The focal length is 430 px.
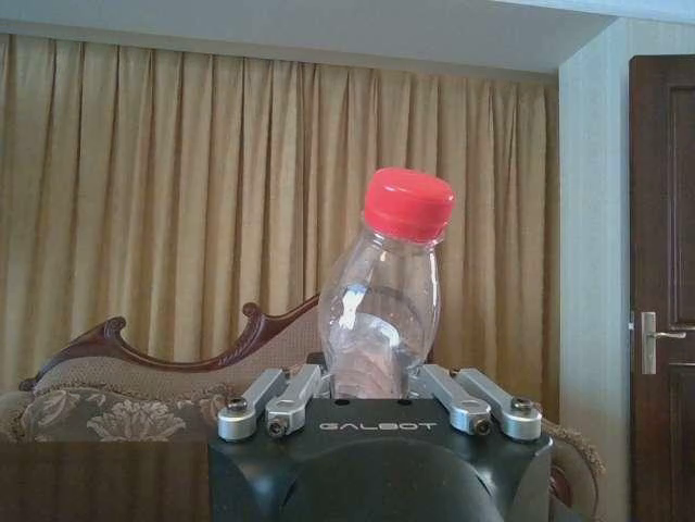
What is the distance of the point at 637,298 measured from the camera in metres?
1.64

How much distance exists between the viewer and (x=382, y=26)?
2006mm

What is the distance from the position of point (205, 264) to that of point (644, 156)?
211.8 centimetres

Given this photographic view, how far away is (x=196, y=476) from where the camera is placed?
1.846 feet

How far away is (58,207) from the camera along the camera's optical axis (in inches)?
90.03

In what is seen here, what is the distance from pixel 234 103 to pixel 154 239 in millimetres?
894

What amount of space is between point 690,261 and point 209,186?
7.448 feet

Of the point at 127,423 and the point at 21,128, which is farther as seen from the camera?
the point at 21,128

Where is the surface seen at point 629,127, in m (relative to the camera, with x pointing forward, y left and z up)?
(1.705, -1.162, 0.547)

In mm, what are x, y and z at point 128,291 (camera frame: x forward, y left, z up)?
(2291, 1162, -158)

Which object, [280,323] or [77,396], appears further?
[280,323]

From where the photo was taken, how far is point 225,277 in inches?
93.05

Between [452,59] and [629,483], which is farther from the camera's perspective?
[452,59]

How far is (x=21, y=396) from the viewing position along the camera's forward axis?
160.8 centimetres

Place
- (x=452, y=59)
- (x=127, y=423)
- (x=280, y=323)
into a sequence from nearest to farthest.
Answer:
(x=127, y=423), (x=280, y=323), (x=452, y=59)

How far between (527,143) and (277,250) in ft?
5.61

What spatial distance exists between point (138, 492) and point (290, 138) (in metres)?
2.15

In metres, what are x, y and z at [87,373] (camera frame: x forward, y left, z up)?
(1.676, 1.018, -0.442)

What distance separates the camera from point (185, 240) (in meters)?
2.35

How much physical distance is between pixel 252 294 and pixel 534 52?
1.95 metres

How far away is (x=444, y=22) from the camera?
194.8 cm

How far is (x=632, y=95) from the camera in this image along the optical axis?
168.3 centimetres

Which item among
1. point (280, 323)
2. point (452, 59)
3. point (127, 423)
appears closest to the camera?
point (127, 423)
